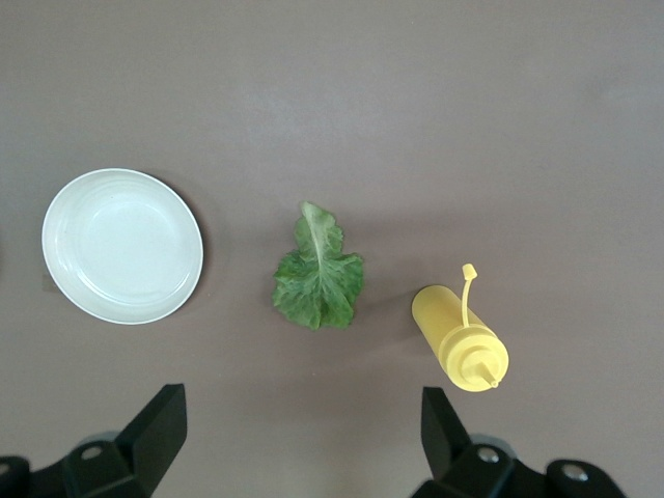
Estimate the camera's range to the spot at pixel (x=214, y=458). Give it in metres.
The distance from the camera to the spot at pixel (x=214, y=458) is 0.589 m.

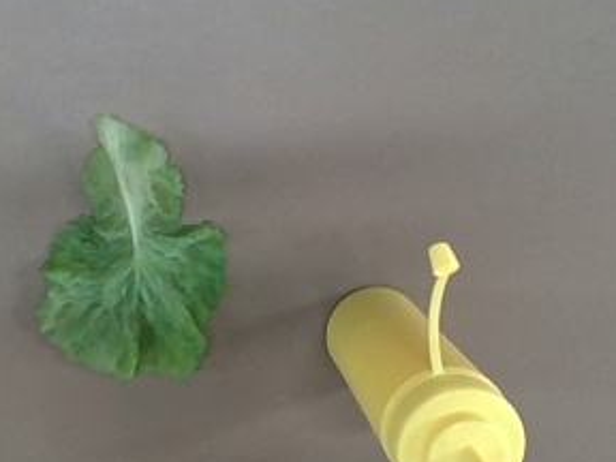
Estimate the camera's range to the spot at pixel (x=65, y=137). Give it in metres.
The distance from the camera to the spot at pixel (x=65, y=137) is 0.498 m.

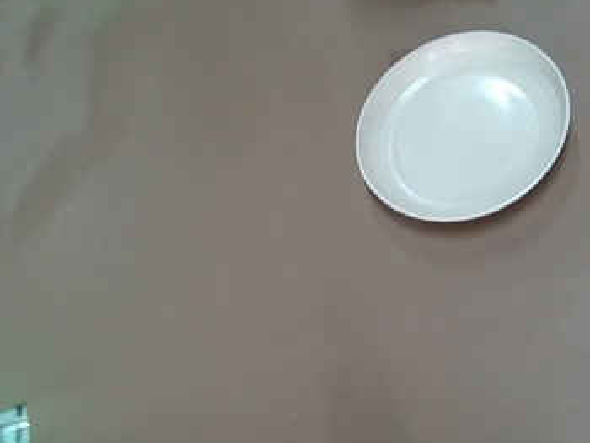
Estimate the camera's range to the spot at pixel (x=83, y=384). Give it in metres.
The distance from the camera to the spot at pixel (x=83, y=384) is 0.691 m.

